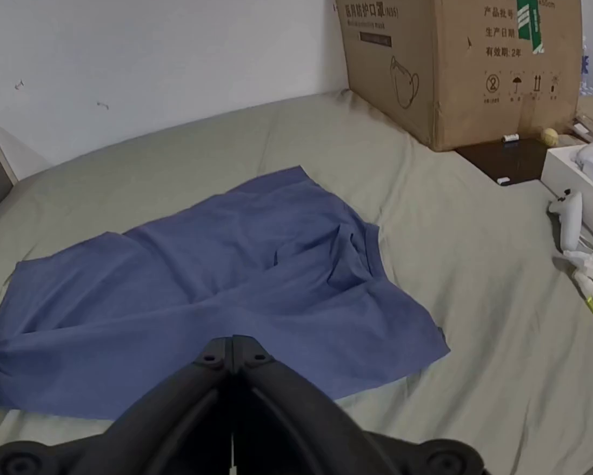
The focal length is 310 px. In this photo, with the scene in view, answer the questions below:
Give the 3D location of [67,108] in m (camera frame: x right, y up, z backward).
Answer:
(-0.866, 0.499, -0.877)

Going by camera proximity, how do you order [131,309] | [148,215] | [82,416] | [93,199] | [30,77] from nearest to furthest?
[82,416], [131,309], [148,215], [93,199], [30,77]

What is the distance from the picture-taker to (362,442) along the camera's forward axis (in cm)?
5.8

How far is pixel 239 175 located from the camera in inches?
24.60

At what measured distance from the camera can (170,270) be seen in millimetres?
419

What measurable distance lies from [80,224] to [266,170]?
17.08 inches

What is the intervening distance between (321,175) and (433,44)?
1.138ft

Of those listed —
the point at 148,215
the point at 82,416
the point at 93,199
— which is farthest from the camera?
the point at 93,199

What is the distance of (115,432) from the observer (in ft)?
0.171

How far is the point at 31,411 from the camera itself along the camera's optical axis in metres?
0.236

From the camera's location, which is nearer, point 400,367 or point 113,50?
point 400,367

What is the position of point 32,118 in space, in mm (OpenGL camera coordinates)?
(-1049, 478, -850)

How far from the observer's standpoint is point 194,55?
89.5 centimetres

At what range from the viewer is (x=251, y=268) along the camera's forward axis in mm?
407

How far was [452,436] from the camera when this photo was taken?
0.735ft

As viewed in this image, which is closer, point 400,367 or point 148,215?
point 400,367

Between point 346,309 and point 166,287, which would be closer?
point 346,309

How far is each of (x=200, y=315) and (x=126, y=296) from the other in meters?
0.141

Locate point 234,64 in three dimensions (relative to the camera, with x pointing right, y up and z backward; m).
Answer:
(-0.196, 0.606, -0.944)

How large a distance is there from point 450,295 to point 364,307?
11.4 cm

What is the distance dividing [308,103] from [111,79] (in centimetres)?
72.0

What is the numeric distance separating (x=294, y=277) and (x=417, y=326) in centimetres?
15.8

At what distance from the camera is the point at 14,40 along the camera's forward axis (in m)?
0.638
